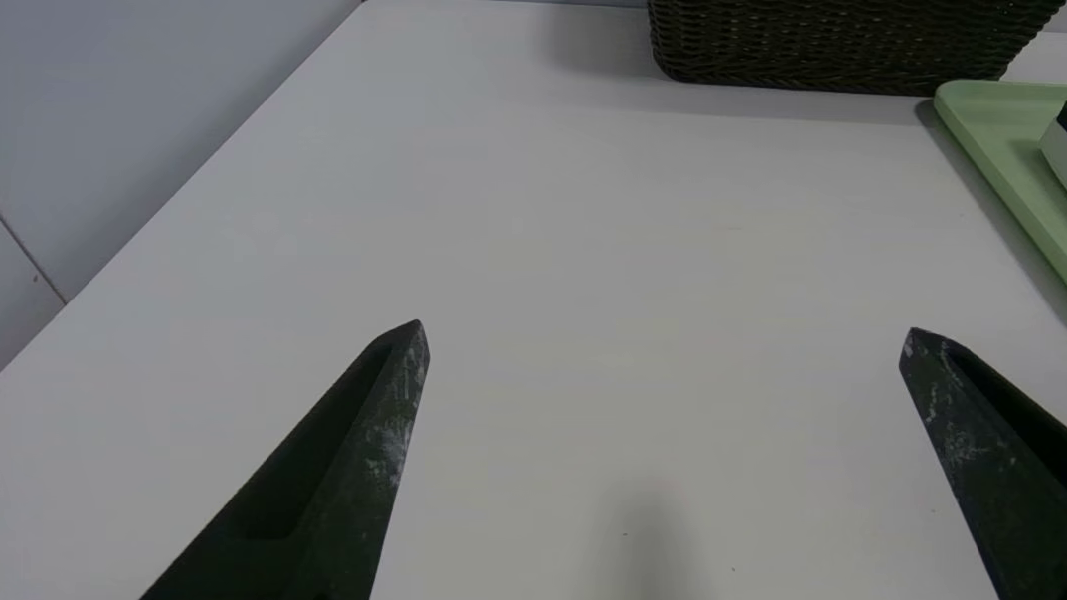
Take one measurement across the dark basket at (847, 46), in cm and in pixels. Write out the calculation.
Actual span ≈ 23.4 cm
Edge pixels: (654, 47), (1021, 47)
Apparent span = 1021 - 654 = 367 px
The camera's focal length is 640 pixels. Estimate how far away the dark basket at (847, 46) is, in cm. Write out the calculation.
Depth = focal length * actual span / apparent span = 640 * 23.4 / 367 = 40.8 cm
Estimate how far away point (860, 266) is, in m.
0.294
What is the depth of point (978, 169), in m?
0.366
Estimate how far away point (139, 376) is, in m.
0.230
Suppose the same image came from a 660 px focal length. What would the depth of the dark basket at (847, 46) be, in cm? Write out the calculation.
Depth = focal length * actual span / apparent span = 660 * 23.4 / 367 = 42.1 cm
